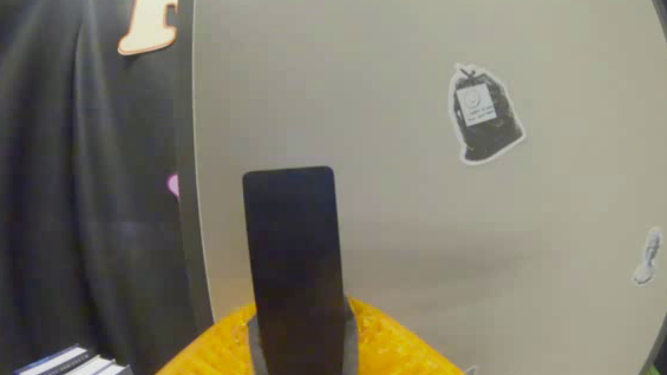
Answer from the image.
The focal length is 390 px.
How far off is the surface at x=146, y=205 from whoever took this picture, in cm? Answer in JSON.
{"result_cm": 74.8}
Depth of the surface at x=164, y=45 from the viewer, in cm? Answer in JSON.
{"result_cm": 72.3}
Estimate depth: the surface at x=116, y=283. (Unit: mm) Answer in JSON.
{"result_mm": 735}
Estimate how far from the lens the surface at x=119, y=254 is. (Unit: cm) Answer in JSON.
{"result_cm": 74.1}
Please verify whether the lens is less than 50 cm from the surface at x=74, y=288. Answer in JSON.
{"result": false}
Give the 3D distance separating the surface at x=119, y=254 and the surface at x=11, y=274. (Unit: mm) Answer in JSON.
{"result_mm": 261}
